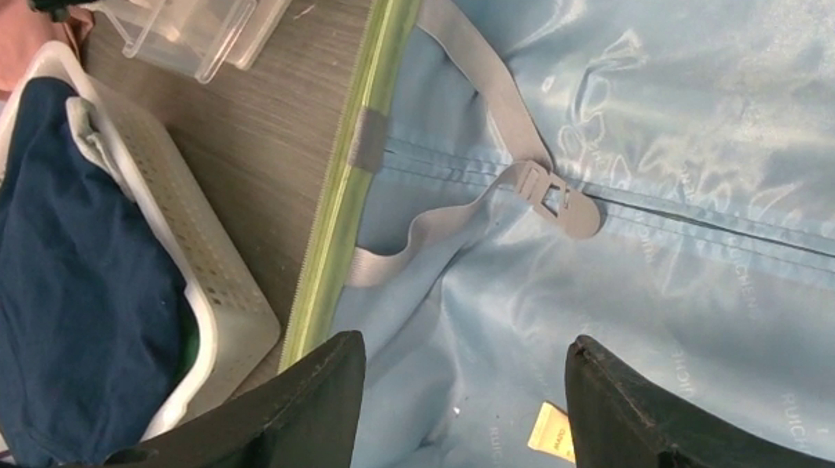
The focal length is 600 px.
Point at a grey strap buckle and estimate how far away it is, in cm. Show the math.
Pixel: (579, 214)
Edge pixels: (520, 174), (598, 230)
Span in the image = sqrt((598 - 520)**2 + (230 - 174)**2) = 96 px
True span ~ 5.9 cm
Depth = focal length * true span / span in the image = 600 * 5.9 / 96 = 36.9 cm
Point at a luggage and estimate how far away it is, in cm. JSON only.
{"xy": [762, 207], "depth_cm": 31.4}
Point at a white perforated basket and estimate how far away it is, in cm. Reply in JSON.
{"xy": [224, 274], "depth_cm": 46.1}
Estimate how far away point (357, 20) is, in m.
0.47
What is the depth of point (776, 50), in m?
0.31
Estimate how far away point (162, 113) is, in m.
0.59
